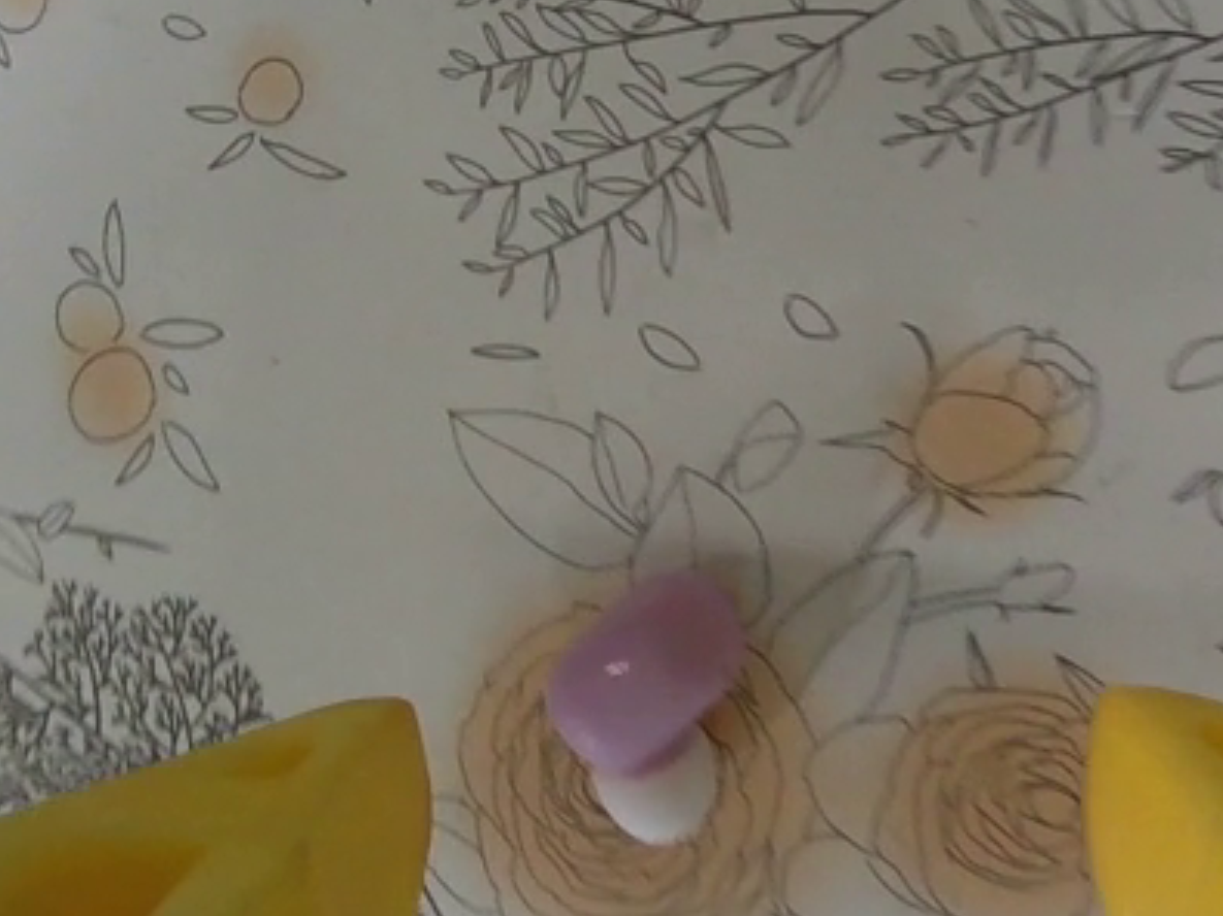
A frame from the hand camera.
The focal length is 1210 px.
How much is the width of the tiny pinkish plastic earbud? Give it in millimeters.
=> 16
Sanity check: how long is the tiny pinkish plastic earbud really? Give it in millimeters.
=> 24
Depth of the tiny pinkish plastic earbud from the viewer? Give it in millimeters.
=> 117
